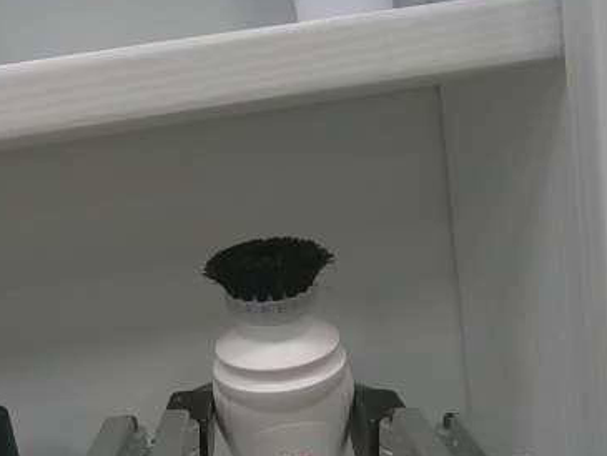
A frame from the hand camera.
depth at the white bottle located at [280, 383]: 7 in
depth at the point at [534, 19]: 7 in
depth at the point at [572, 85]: 7 in
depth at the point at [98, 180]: 10 in
